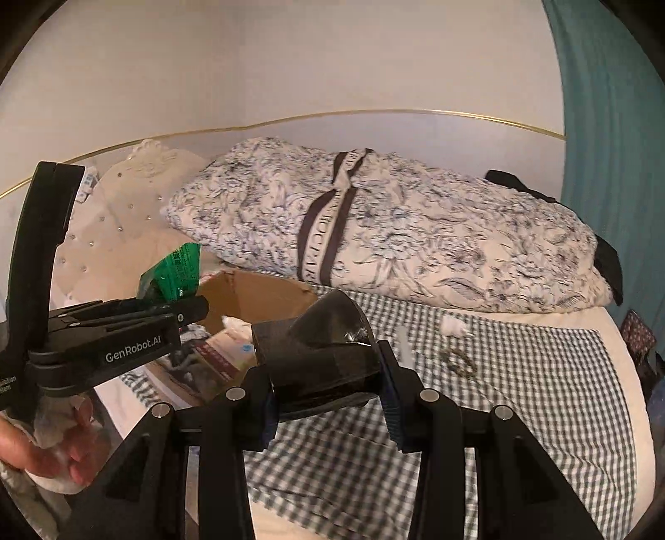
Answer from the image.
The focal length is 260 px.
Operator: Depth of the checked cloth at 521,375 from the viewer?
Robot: 377 millimeters.
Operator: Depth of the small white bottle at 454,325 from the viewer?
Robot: 500 millimeters.
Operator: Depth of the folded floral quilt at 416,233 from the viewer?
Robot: 654 millimeters.
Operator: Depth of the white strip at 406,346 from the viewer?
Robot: 493 millimeters.
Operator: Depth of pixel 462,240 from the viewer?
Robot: 615 millimeters.
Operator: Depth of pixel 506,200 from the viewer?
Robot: 701 millimeters.
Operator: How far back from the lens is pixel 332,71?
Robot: 1223 millimeters.
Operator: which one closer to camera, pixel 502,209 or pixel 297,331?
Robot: Pixel 297,331.
